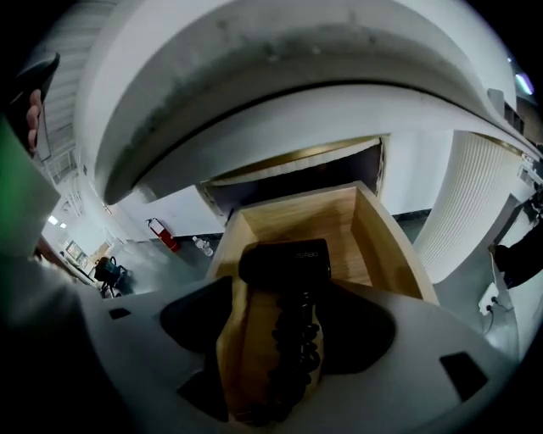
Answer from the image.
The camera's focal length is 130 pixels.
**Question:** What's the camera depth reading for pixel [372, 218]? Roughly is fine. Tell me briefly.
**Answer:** Somewhere near 139 mm.

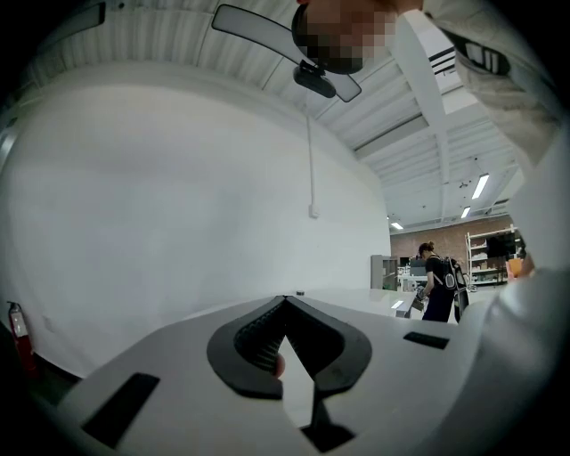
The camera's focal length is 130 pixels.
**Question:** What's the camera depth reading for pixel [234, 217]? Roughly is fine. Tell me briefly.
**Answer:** Somewhere near 702 mm.

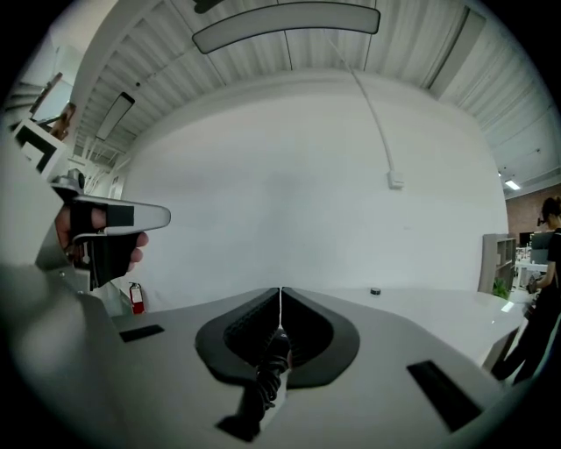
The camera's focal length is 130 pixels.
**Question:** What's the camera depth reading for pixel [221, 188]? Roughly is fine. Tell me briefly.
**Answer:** Somewhere near 800 mm.

